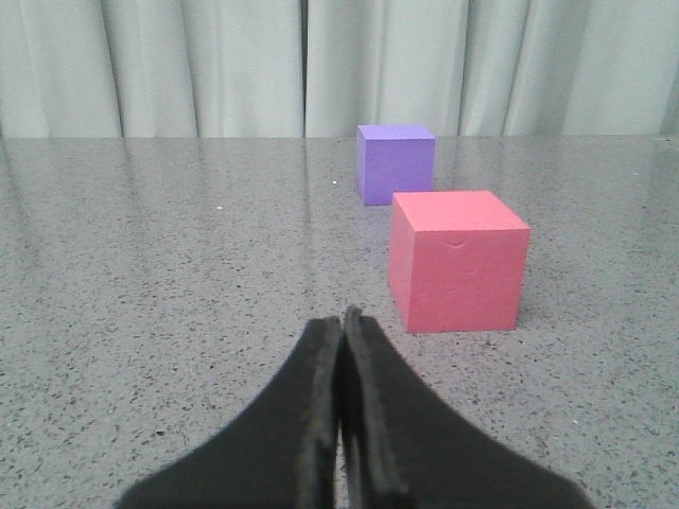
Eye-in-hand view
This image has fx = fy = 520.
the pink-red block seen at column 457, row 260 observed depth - 0.27 metres
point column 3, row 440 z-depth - 0.21 metres
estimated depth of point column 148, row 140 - 0.69 metres
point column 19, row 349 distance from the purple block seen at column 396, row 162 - 0.30 metres
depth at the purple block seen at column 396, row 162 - 0.45 metres
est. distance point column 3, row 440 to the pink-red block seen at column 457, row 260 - 0.21 metres
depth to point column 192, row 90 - 0.69 metres
